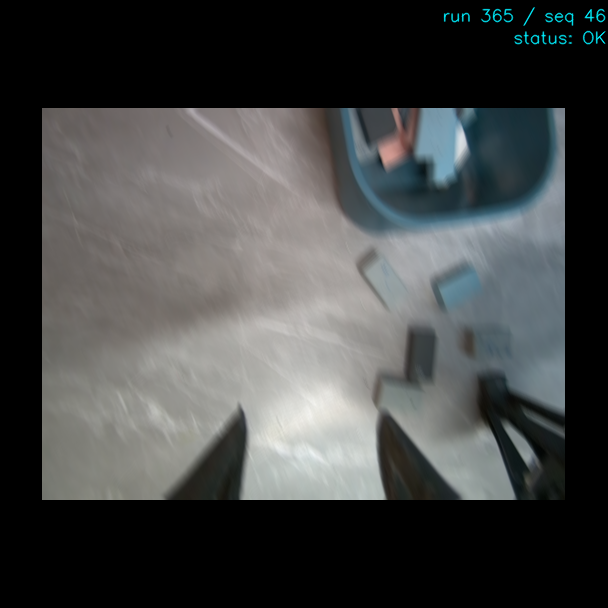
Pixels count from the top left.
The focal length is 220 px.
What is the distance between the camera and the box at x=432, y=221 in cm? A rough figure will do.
14 centimetres
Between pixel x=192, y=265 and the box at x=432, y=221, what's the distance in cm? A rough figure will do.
19 centimetres
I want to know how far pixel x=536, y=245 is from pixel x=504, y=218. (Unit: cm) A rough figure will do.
5 centimetres
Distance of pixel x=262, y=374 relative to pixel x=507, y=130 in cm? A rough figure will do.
29 centimetres
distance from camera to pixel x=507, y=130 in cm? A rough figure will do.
18 centimetres
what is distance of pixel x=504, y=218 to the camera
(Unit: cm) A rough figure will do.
22 centimetres
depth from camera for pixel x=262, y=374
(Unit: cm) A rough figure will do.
20 centimetres
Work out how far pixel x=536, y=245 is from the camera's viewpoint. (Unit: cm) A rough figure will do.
23 centimetres
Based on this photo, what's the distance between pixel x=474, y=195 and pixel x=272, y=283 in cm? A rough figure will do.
21 centimetres
